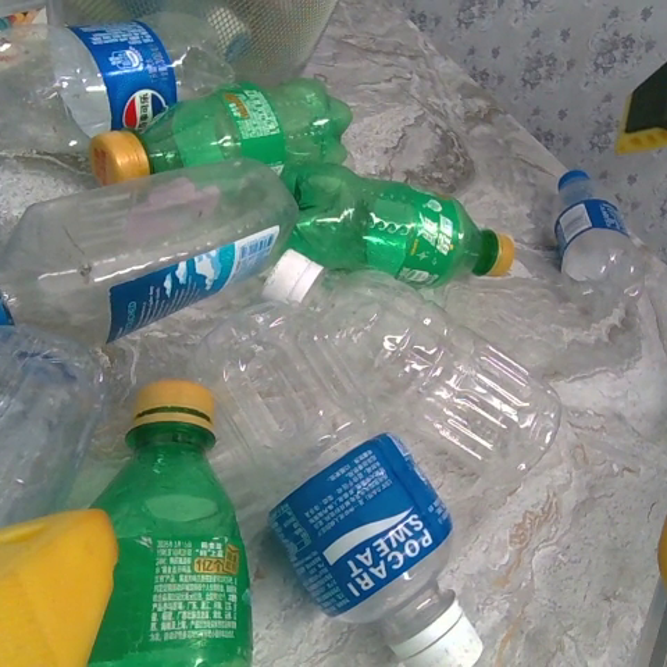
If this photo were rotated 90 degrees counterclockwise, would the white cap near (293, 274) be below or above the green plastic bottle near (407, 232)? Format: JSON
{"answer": "below"}
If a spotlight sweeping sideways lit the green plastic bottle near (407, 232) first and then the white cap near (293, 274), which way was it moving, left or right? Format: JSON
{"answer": "left"}
